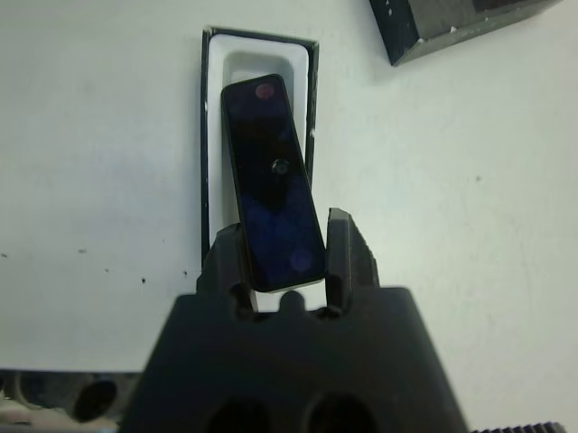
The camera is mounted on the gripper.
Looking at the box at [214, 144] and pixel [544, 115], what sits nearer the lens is the box at [214, 144].
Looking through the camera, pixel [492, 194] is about 17.5 cm away.
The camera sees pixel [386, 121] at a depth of 15.4 cm.
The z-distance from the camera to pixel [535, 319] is 19.9 cm.
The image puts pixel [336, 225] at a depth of 9.6 cm.
